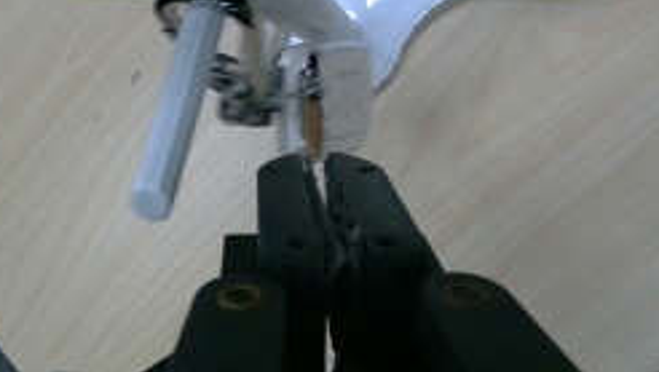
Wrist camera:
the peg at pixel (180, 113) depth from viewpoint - 8.2 cm
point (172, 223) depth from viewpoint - 32.5 cm
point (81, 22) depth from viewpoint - 32.0 cm
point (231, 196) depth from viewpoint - 31.8 cm
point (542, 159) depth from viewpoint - 29.2 cm
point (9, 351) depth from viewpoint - 35.2 cm
